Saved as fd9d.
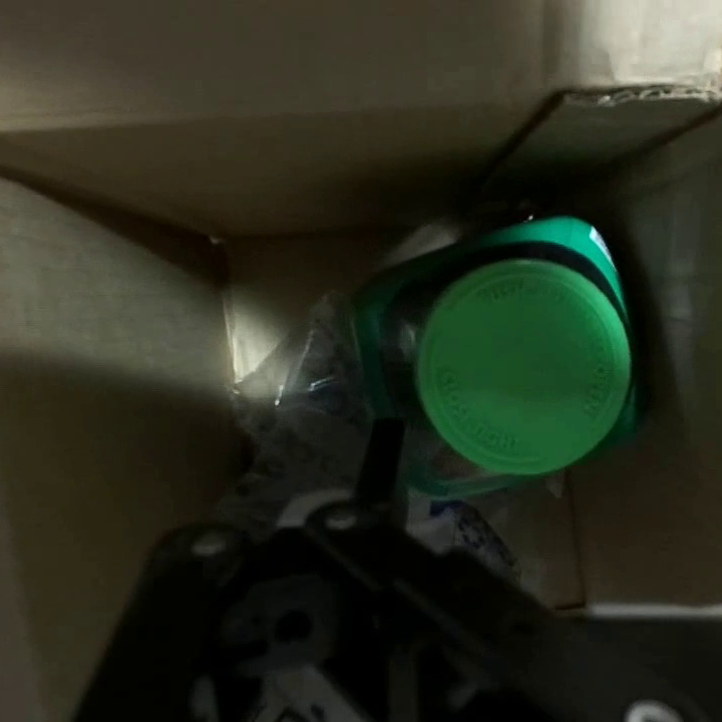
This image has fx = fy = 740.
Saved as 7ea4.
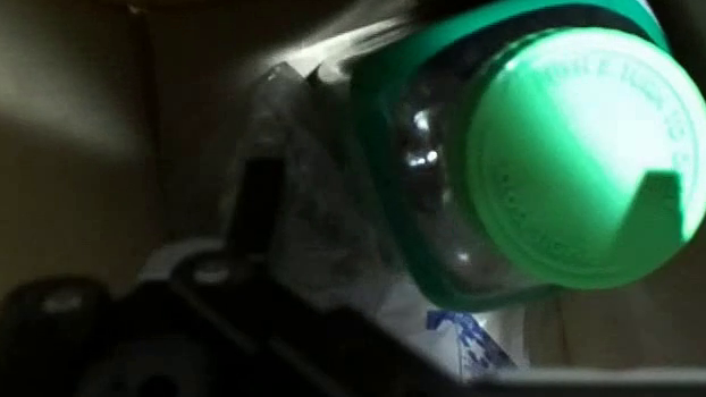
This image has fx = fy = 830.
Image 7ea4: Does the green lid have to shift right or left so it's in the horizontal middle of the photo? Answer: left
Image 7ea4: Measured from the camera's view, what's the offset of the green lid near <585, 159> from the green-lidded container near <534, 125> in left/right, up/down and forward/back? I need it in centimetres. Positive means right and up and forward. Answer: (1.1, -0.7, -0.1)
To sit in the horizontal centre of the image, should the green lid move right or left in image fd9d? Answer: left
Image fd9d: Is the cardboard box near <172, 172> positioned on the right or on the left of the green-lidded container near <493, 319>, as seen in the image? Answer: left
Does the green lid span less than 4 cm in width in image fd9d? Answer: No
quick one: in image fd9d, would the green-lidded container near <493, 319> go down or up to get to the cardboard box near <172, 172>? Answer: up
